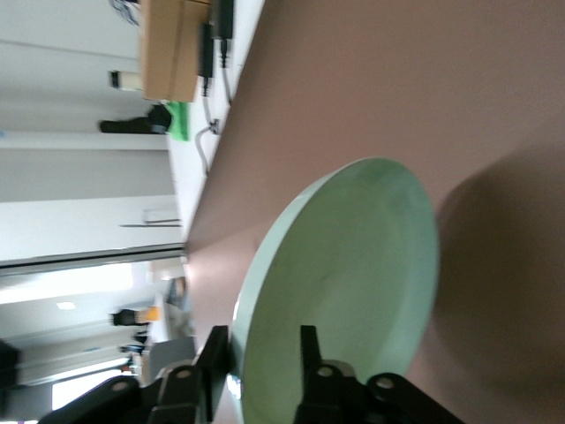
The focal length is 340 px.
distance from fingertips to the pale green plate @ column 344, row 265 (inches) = 2.7
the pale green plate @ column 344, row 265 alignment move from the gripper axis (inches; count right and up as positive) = (1.8, 1.2)
